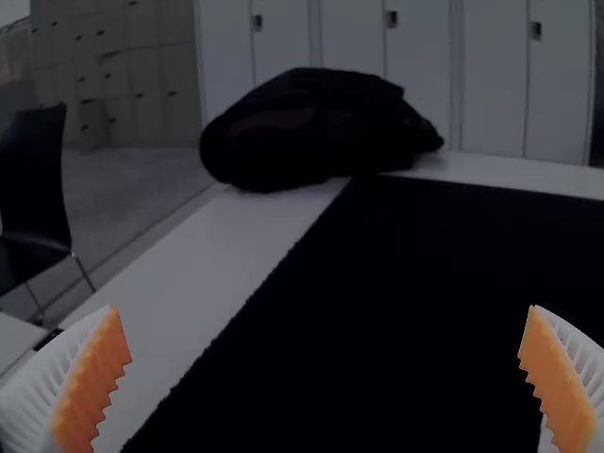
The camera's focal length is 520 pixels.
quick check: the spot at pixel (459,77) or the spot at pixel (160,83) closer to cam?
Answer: The spot at pixel (459,77) is closer to the camera.
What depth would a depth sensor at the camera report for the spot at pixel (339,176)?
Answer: I'd estimate 0.95 metres.
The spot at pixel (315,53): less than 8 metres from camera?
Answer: yep
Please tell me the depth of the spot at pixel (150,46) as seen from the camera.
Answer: Depth: 3.88 metres.
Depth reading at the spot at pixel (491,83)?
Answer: It's about 3.34 metres away.
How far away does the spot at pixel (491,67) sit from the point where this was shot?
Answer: Around 3.29 metres.
